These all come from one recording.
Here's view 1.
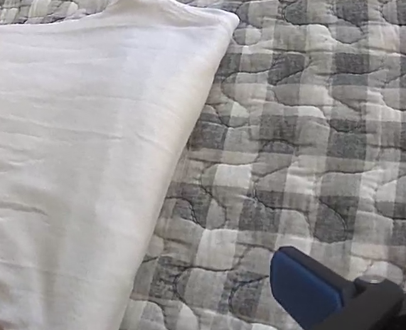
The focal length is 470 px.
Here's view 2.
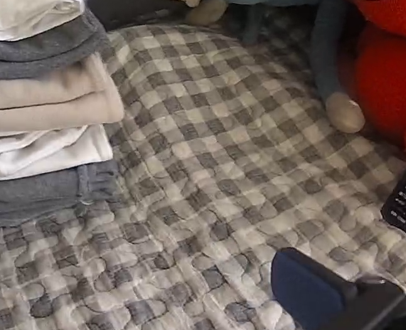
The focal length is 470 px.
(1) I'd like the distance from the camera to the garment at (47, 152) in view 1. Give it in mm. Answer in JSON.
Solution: {"value_mm": 210}
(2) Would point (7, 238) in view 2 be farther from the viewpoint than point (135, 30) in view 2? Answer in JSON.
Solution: {"value": false}
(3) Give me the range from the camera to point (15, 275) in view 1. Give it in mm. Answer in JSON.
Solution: {"value_mm": 191}
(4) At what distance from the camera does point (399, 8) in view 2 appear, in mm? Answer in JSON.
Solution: {"value_mm": 391}
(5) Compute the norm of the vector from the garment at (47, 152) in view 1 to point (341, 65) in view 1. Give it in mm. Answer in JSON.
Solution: {"value_mm": 143}
